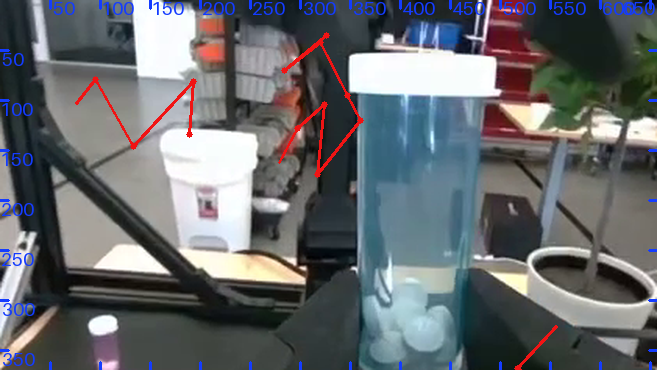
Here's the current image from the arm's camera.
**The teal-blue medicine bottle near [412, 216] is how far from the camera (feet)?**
0.3 feet.

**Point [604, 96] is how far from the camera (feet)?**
1.5 feet.

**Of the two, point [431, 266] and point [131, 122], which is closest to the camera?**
Point [431, 266].

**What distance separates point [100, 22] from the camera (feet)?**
17.8 feet.

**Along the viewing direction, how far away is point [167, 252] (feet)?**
2.1 feet.

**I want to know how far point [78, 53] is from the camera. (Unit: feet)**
18.2 feet.

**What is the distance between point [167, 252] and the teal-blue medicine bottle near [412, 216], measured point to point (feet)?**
2.0 feet.

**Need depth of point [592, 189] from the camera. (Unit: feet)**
12.7 feet.

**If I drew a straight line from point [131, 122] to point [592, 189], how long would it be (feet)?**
12.6 feet.

